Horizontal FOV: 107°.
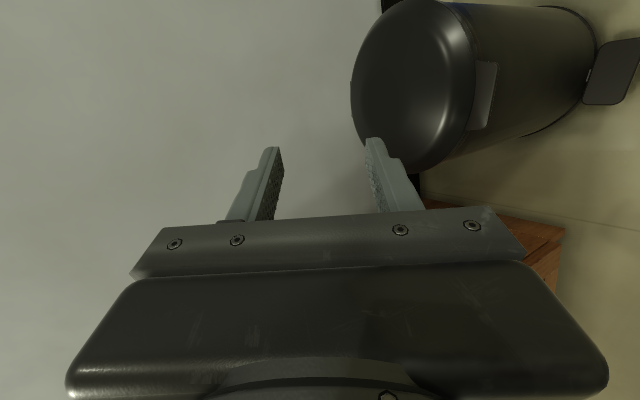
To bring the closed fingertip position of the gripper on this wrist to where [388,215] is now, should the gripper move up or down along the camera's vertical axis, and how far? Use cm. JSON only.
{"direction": "down", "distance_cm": 3.5}

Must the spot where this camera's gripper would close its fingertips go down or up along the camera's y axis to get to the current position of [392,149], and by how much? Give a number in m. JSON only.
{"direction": "up", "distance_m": 0.053}

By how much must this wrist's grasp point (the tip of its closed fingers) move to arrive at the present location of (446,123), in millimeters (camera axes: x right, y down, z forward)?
(160, -68, 144)

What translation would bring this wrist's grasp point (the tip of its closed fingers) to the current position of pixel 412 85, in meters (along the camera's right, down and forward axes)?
(0.122, -0.123, 0.156)

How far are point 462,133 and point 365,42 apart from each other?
216mm

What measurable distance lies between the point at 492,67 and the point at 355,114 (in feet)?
0.755

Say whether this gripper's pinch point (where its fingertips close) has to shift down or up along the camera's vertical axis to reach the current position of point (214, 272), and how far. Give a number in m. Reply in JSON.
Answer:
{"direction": "down", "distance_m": 0.051}

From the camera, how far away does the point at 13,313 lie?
442mm

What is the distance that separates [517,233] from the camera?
0.538 meters

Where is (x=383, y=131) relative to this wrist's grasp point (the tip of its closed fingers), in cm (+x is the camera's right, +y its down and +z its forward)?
(10.1, -8.1, 22.5)

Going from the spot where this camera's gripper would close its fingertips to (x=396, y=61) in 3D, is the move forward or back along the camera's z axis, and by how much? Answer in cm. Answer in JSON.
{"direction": "forward", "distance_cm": 16.6}

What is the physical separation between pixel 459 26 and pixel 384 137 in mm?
162

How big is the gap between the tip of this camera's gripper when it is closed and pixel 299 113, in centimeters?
49.6

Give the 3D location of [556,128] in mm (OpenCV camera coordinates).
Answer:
(489, -148, 490)

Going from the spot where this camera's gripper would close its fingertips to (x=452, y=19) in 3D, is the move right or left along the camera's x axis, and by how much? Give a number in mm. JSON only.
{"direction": "right", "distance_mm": 151}

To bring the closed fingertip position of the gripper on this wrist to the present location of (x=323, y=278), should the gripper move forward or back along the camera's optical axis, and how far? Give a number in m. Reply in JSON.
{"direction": "back", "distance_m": 0.101}

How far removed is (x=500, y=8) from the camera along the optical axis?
13.24 inches

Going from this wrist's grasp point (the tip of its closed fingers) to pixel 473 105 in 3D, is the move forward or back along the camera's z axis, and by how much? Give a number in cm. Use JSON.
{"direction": "forward", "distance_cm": 12.4}

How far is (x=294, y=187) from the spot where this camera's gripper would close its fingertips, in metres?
0.492

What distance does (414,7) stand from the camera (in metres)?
0.303
